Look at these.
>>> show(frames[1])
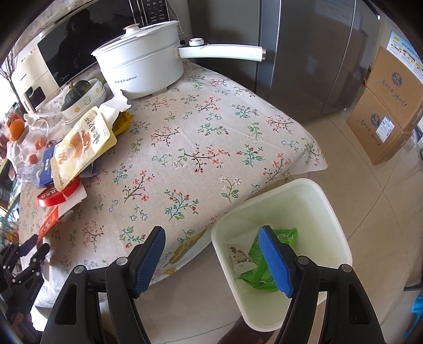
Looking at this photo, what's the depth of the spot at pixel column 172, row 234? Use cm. 19.8 cm
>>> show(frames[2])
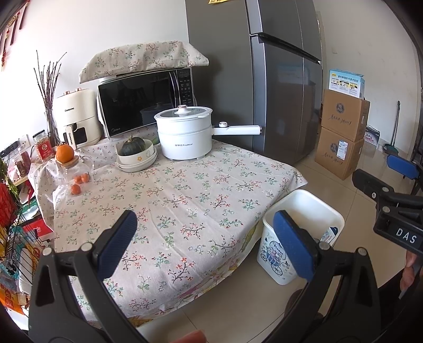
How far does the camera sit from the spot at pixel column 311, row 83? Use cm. 81.7 cm
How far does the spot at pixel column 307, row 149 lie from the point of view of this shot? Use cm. 111.2 cm
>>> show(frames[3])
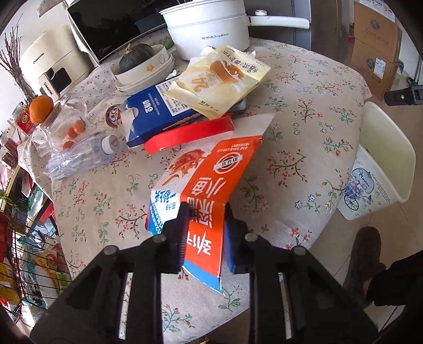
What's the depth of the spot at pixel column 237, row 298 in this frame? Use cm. 12.2 cm
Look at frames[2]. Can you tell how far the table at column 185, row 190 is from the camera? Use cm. 48.2 cm
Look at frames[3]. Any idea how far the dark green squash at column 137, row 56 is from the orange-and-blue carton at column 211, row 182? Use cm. 36.2 cm
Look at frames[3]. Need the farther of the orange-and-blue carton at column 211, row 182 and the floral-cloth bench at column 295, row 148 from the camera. The floral-cloth bench
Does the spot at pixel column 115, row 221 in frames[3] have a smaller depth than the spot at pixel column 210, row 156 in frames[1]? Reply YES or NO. YES
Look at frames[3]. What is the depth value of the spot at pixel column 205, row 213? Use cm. 11.3 cm
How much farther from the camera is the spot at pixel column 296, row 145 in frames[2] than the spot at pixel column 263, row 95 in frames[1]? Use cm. 52.0 cm
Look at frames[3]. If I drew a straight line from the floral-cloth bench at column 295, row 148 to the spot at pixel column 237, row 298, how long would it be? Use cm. 19.2 cm
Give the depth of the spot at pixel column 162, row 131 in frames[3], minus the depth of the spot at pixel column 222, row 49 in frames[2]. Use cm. -48.2 cm
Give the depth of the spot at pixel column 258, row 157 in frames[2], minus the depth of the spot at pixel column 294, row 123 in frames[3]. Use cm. 41.1 cm
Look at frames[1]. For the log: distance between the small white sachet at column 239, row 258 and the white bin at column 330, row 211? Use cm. 28.7 cm
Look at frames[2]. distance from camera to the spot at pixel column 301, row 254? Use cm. 6.5 cm
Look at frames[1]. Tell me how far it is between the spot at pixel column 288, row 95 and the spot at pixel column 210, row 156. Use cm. 40.5 cm
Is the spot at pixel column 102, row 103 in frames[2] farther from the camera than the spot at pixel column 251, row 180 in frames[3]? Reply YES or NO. YES
